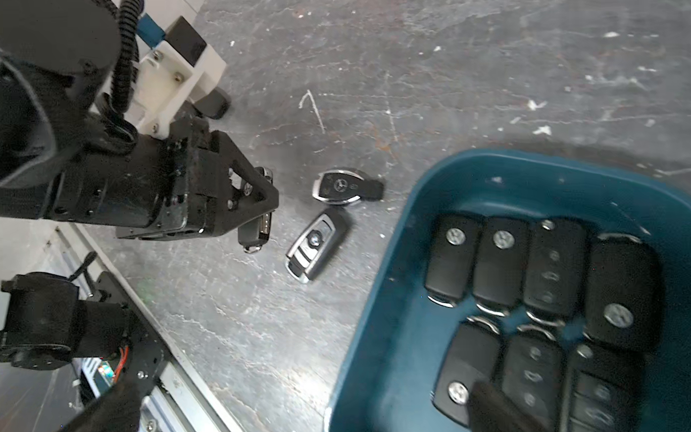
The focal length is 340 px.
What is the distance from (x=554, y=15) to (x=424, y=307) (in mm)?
271

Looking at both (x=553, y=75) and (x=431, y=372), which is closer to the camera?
(x=431, y=372)

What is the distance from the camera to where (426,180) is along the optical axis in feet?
0.844

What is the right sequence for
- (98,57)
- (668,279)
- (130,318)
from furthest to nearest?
(130,318) → (668,279) → (98,57)

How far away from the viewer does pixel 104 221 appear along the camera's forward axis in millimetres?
181

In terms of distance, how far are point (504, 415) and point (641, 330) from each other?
19.8cm

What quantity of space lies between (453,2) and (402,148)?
0.163 metres

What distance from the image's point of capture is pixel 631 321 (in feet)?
0.754

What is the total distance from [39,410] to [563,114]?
0.738 meters

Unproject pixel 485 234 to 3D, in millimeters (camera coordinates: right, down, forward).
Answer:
(106, 12, 278)

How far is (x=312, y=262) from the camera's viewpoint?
33.4cm

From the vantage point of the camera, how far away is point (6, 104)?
10.2 centimetres

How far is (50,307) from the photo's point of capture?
33.6 centimetres

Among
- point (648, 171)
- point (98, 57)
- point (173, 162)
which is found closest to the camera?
point (98, 57)

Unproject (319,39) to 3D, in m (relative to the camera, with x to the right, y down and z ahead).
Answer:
(-0.037, -0.219, 0.439)

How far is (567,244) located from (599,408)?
9.2 centimetres

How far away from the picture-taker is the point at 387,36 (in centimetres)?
39.4

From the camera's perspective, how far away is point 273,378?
0.333 m

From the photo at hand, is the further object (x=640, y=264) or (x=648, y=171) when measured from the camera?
(x=648, y=171)

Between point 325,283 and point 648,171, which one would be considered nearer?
point 648,171

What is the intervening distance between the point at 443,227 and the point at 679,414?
154mm

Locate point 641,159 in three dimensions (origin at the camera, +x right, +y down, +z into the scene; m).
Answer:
(0.210, -0.038, 0.269)

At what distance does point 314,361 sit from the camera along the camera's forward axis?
322 millimetres
